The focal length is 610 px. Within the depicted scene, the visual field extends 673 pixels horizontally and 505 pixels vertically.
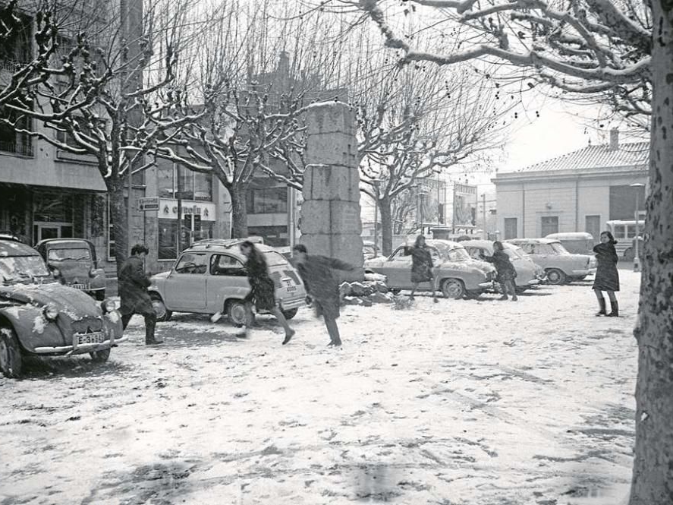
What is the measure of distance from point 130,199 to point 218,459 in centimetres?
1964

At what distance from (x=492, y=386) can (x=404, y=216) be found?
59.7m

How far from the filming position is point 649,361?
2.96m

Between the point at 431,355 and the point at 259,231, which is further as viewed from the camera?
the point at 259,231

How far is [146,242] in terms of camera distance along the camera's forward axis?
1267 inches

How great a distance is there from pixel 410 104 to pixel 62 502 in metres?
23.1

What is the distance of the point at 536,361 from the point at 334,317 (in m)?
3.18

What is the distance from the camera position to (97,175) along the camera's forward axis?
28159 millimetres

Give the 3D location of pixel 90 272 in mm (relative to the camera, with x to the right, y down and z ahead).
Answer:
(-6376, 511, 15793)

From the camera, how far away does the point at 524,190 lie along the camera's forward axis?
161ft

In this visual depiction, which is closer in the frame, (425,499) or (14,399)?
(425,499)

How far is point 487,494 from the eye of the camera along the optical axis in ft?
13.2

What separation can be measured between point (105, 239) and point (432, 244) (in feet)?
57.6

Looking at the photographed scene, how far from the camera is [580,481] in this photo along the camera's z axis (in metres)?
4.22

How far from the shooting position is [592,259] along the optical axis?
22800 millimetres

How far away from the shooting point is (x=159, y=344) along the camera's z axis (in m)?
10.4

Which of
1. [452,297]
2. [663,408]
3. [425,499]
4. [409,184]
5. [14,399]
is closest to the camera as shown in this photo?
[663,408]

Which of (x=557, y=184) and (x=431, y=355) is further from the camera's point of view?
(x=557, y=184)

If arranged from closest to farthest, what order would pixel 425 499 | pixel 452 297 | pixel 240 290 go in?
pixel 425 499 → pixel 240 290 → pixel 452 297

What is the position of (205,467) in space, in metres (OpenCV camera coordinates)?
(-1.00, 1.64, 4.65)

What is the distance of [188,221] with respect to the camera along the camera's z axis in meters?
29.4

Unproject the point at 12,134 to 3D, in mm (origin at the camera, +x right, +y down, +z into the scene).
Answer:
(-13175, -4784, 24738)

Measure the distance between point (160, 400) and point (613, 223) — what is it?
118 feet
